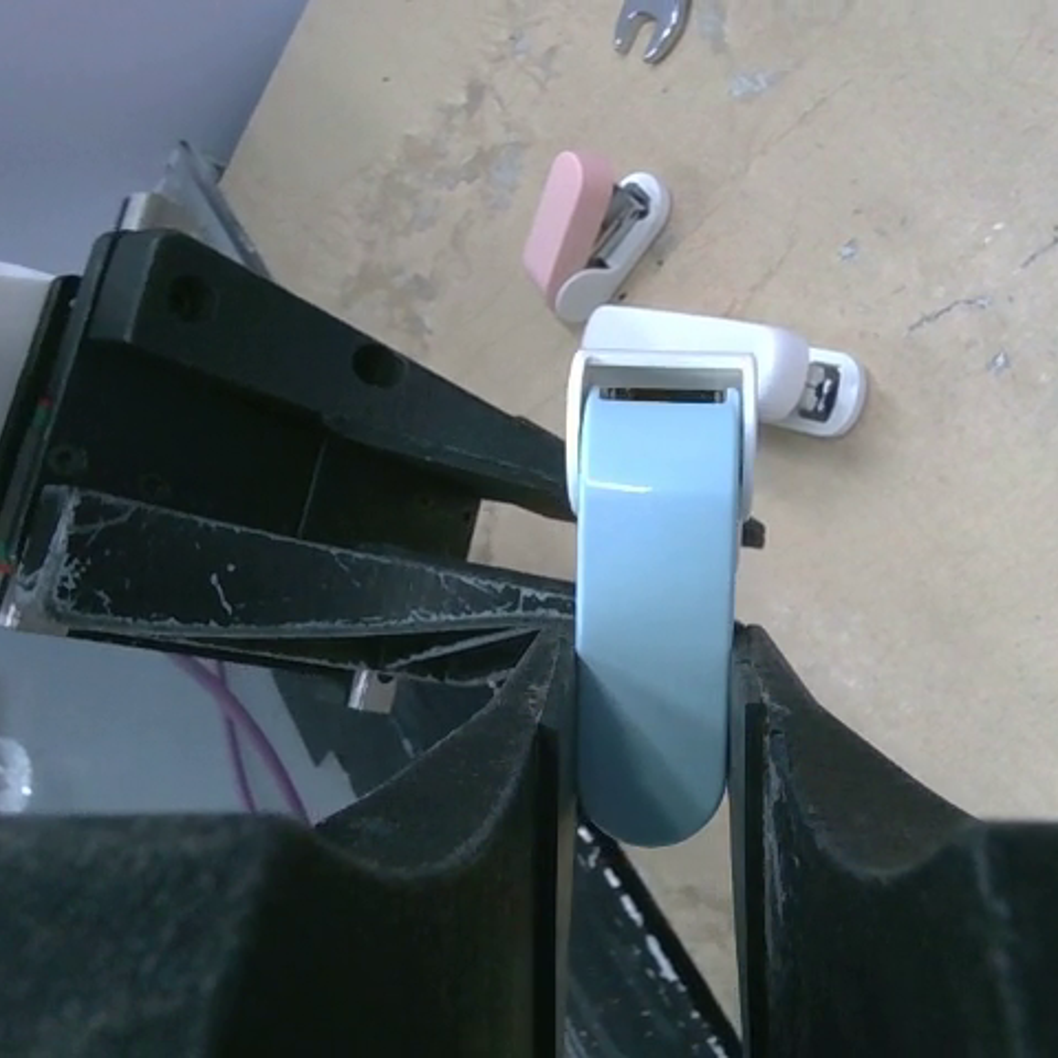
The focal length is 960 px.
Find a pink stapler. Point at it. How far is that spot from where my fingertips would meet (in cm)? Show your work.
Where the fingertips would meet: pixel (655, 642), depth ≈ 15.0 cm
Pink stapler: pixel (598, 221), depth ≈ 37.3 cm
Ahead = object depth - fingertip depth = 37.3 - 15.0 = 22.3 cm
Right of the fingertips ≈ -2.5 cm
Down from the fingertips ≈ -14.1 cm
Total distance = √(ahead² + right² + down²) = √(22.3² + (-2.5)² + (-14.1)²) = 26.5 cm
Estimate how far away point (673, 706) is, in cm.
13.3
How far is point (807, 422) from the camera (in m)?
0.33
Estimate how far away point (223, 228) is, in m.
0.60
